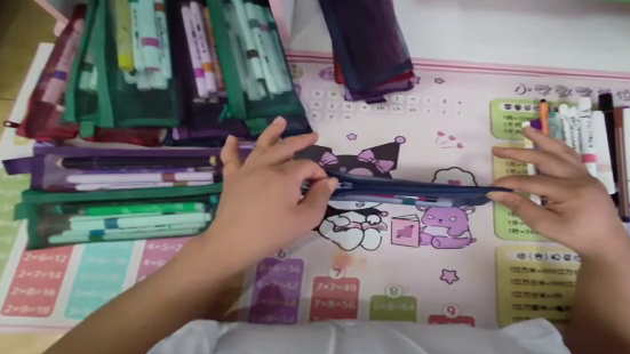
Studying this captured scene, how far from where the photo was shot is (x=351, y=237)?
0.370 m

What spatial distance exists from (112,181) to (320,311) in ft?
0.880

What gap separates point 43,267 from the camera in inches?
14.79

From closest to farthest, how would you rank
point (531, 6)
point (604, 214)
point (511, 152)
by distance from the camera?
point (604, 214) < point (511, 152) < point (531, 6)

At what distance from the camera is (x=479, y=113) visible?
407mm

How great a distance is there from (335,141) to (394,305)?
0.789ft

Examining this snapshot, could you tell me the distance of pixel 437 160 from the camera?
1.284 feet

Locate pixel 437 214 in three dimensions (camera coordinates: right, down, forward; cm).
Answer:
(13.4, 5.4, 37.3)

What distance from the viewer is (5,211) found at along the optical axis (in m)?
0.392

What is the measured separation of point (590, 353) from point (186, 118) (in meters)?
0.476

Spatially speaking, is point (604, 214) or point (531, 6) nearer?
point (604, 214)

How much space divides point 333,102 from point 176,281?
293mm

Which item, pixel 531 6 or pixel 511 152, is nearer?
pixel 511 152

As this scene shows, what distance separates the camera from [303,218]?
0.258 meters

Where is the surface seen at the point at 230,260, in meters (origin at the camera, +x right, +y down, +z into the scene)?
(-0.057, 0.077, 0.251)

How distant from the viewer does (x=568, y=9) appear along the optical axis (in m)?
0.446

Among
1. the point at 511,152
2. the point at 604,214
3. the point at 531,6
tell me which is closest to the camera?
the point at 604,214

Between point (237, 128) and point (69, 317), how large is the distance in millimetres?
290

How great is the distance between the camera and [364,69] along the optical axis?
1.292ft

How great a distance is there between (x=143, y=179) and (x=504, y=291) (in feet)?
1.310

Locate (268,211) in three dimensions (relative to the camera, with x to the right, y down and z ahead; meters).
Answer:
(-0.031, 0.032, 0.251)

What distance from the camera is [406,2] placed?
454mm
